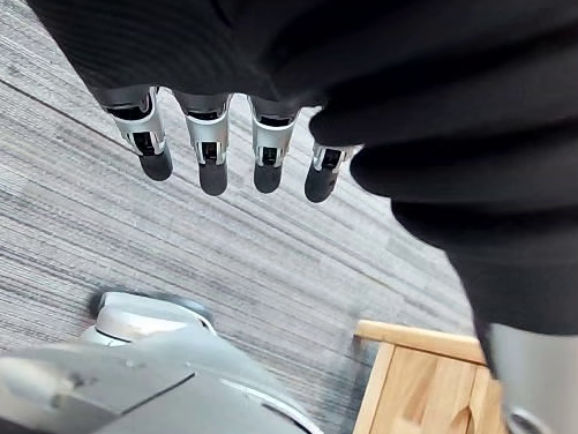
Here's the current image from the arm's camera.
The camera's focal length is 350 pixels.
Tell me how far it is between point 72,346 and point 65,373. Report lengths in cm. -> 3.2 cm
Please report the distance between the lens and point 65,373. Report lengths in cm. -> 11.4 cm
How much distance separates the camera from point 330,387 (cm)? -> 73.6 cm
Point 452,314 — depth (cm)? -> 91.4 cm
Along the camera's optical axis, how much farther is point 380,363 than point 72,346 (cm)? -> 52.6 cm
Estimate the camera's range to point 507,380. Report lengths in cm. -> 9.9 cm
